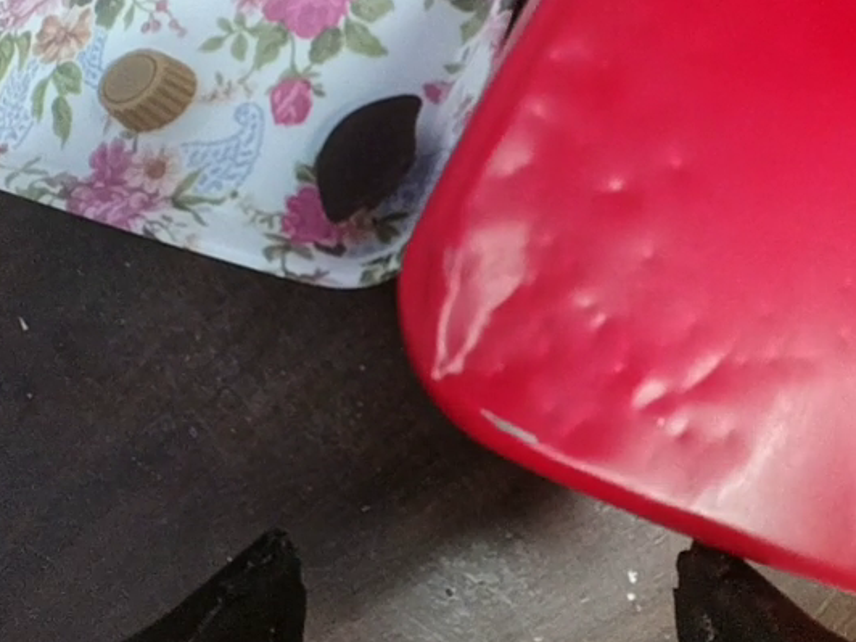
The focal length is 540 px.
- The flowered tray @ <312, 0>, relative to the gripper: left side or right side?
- I'd say left.
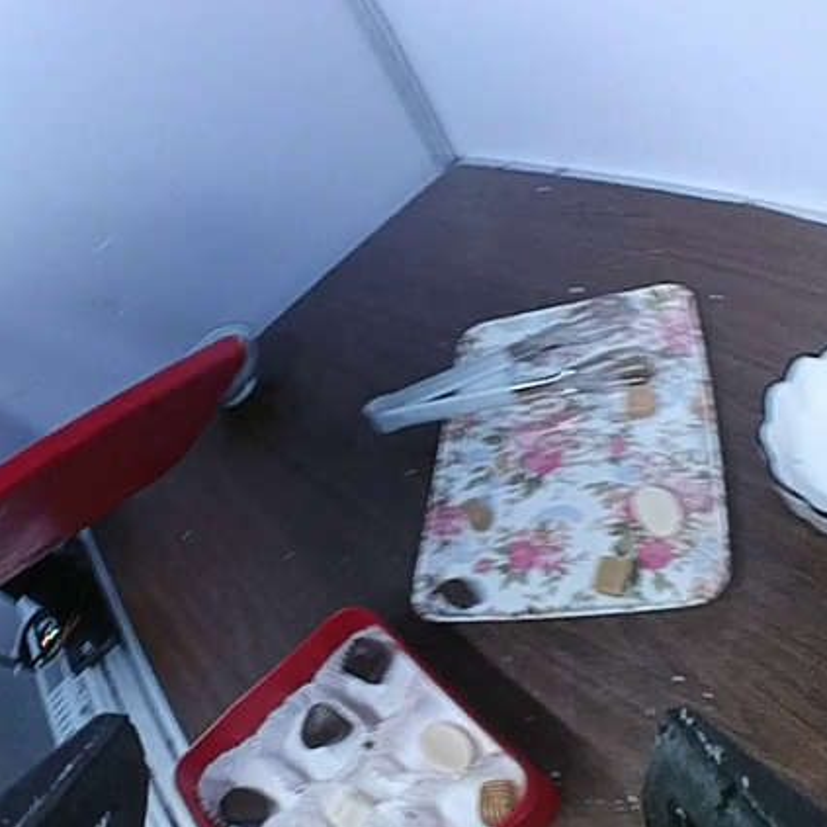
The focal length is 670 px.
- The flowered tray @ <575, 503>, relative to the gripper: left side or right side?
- I'd say right.
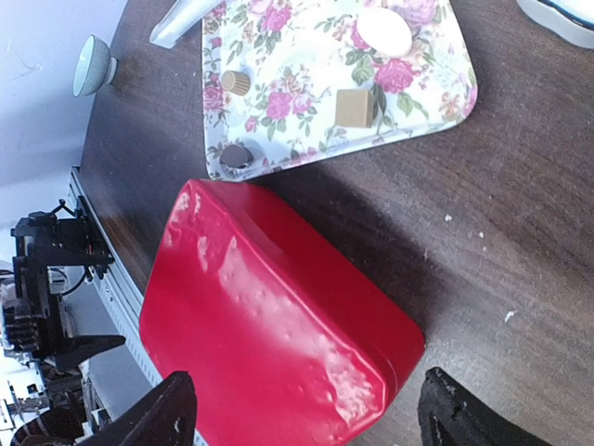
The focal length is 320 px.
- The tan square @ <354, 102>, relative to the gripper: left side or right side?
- I'd say right.
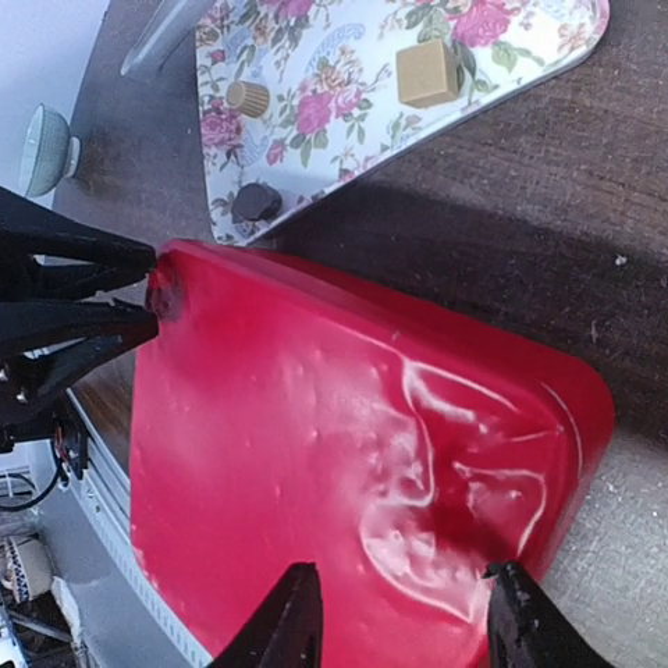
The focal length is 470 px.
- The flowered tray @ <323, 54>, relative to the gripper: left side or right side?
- I'd say left.
